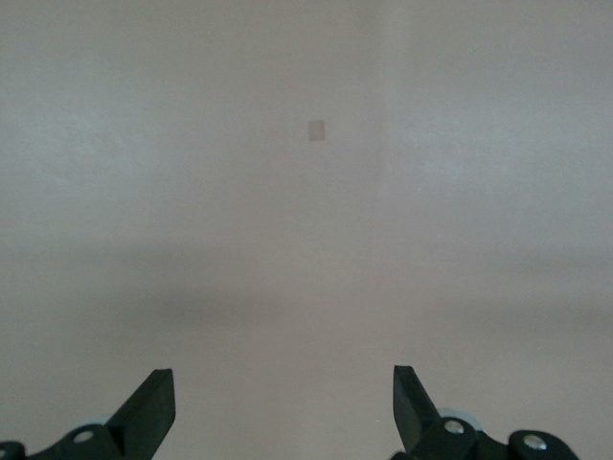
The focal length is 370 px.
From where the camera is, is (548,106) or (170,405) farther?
(548,106)

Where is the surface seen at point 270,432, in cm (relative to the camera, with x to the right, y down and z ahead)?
(-6.4, 32.8, 61.0)

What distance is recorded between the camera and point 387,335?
0.59 metres

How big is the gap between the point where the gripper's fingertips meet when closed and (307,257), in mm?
413

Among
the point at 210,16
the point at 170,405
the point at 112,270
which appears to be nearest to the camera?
the point at 170,405

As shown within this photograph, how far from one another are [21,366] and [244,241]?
1.370 feet

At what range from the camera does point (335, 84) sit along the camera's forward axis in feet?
1.79

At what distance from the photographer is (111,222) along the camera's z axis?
0.57 metres

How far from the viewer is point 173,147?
1.822 feet

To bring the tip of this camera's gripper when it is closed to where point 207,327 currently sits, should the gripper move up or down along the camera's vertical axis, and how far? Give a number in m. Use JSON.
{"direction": "down", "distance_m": 0.085}

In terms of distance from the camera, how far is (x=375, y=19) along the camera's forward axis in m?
0.54

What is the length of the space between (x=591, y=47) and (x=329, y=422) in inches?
27.57

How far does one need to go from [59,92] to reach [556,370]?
34.90 inches

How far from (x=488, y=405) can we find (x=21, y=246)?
0.79 m

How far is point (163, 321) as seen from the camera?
1.925 feet

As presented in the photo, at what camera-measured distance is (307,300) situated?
584mm

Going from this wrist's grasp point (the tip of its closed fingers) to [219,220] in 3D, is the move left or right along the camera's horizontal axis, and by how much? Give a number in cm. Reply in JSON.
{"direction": "left", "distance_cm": 12.7}

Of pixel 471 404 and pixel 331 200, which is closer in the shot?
pixel 331 200

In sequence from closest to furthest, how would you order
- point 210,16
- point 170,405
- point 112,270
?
point 170,405 < point 210,16 < point 112,270

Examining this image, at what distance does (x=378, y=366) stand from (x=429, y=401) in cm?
50.8

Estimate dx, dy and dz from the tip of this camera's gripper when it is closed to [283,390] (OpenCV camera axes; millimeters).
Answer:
(-33, 192, 437)

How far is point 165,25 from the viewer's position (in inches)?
21.06

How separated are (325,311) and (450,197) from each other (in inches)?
10.31

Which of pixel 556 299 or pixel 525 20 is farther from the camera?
pixel 556 299

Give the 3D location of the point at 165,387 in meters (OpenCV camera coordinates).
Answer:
(-0.055, 0.058, 0.141)

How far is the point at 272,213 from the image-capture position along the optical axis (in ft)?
1.86

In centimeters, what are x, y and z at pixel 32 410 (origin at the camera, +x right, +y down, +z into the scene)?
(-45.3, 28.8, 60.3)
